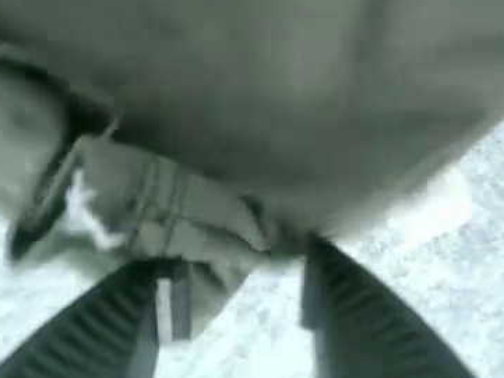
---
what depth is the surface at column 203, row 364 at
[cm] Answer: About 22.1 centimeters
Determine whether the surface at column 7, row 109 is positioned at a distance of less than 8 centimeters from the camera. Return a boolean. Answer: False
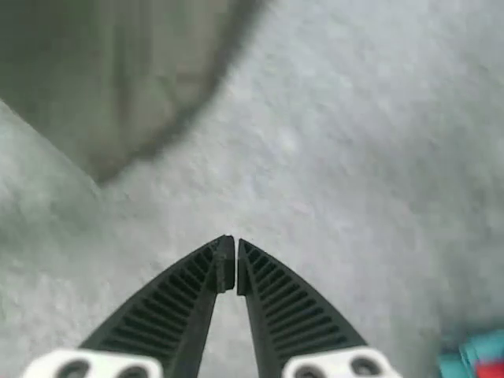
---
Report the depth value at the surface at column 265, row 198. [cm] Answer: About 22.7 centimeters
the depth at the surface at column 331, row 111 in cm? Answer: About 21.5 centimeters
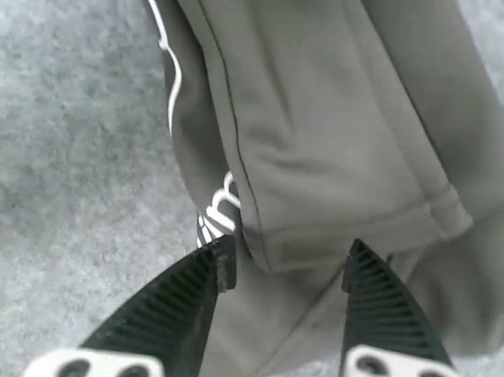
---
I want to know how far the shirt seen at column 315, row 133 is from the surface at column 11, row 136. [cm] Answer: About 12.1 centimeters
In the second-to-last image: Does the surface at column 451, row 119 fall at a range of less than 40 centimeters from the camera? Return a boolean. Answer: True
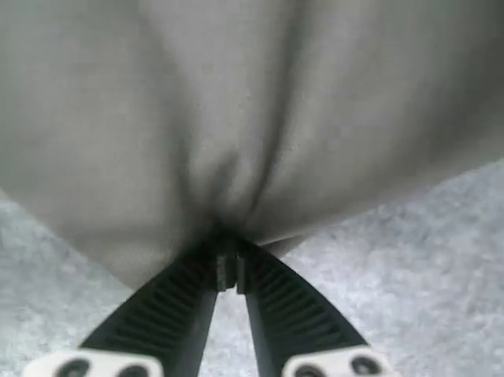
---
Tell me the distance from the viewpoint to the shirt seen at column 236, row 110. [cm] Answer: About 10.5 centimeters
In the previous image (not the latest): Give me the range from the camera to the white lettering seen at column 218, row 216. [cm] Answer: About 14.4 centimeters
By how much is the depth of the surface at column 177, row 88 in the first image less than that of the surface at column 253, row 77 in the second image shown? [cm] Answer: 5.9 centimeters
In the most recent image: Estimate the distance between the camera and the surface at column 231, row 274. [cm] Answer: About 12.1 centimeters
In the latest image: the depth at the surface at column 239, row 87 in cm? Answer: About 10.2 centimeters
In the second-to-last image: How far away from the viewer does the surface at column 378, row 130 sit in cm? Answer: About 14.1 centimeters
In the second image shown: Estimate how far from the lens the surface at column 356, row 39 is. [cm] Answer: About 20.6 centimeters
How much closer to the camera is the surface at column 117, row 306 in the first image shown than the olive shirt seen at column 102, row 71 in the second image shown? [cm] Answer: 9.5 centimeters
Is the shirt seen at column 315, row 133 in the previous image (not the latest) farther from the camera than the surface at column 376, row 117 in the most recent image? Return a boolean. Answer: True
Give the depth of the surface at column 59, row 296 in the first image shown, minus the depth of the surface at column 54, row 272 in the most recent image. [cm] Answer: 5.8 centimeters
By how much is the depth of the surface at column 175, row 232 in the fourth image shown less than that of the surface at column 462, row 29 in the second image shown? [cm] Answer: 7.7 centimeters
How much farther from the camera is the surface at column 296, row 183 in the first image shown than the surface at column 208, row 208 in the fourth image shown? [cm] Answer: 4.0 centimeters
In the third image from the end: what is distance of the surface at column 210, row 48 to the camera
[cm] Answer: About 20.5 centimeters
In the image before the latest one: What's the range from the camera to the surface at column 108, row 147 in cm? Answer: About 14.5 centimeters
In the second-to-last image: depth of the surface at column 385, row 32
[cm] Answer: About 12.5 centimeters
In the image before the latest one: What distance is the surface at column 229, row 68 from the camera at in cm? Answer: About 12.8 centimeters
